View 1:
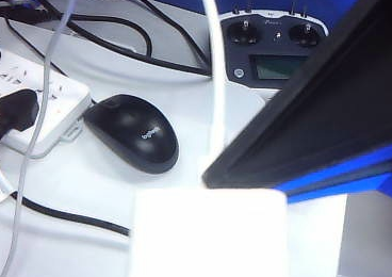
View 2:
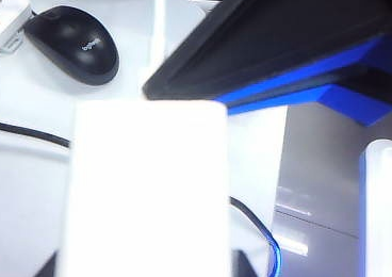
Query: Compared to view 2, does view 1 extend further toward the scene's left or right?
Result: left
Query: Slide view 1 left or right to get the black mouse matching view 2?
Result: left
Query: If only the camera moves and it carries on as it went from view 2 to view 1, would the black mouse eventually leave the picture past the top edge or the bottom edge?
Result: the bottom edge
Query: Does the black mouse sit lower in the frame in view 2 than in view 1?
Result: no
